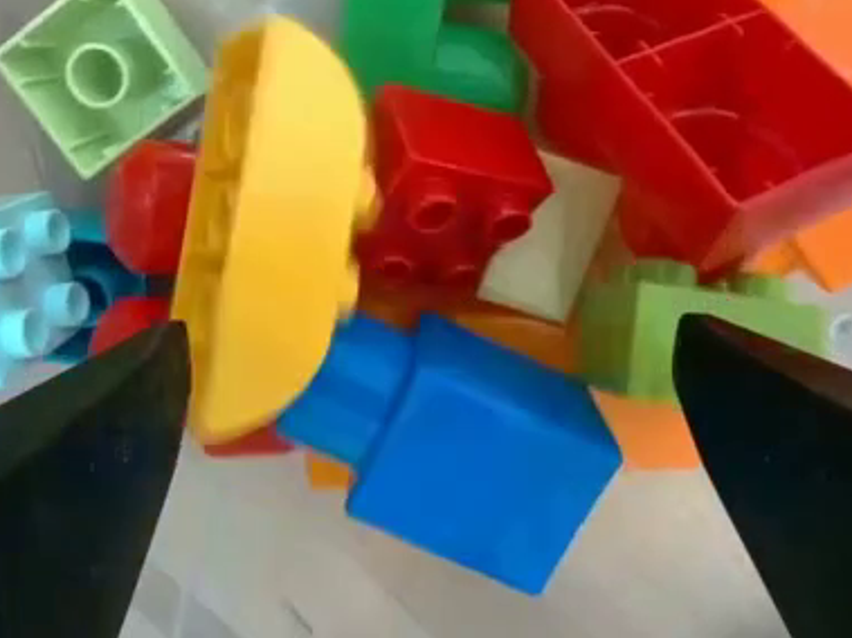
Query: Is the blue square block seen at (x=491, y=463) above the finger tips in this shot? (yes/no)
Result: no
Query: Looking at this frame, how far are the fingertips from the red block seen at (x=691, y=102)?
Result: approx. 0.06 m
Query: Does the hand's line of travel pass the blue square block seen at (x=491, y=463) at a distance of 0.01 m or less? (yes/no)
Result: no
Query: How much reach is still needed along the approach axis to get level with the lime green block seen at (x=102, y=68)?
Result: approx. 0.06 m
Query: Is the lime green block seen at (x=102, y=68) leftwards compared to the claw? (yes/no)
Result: yes
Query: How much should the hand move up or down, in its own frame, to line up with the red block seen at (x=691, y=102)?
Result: up by 0.03 m
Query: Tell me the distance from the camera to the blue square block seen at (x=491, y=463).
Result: approx. 0.12 m
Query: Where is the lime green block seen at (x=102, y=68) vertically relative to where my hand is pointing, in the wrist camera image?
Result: up by 0.03 m
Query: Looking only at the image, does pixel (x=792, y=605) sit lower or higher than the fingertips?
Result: lower
